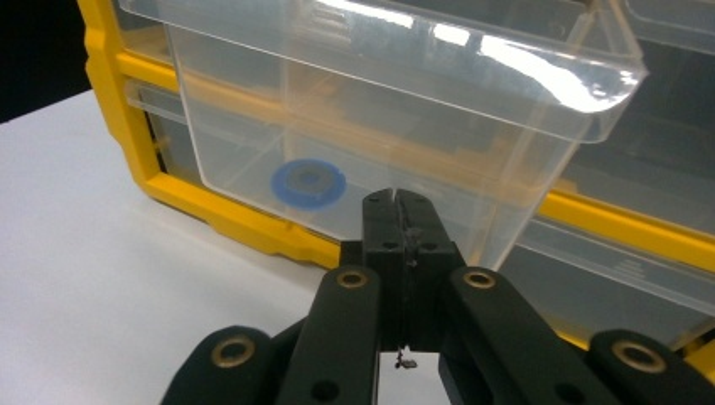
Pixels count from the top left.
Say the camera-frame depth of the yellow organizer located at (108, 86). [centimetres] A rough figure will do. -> Approximately 23 cm.
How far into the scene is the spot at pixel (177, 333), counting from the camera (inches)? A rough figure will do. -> 9 in, roughly.
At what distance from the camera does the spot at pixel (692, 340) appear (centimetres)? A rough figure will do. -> I'd estimate 18 cm.
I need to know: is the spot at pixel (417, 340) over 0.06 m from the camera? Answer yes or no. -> yes
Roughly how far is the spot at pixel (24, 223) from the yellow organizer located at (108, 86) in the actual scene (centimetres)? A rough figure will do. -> Roughly 13 cm.
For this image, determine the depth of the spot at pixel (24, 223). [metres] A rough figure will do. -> Maybe 0.27 m.
